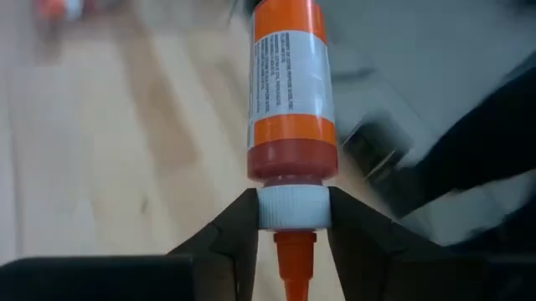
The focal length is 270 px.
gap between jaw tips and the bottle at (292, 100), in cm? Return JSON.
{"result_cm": 4.0}
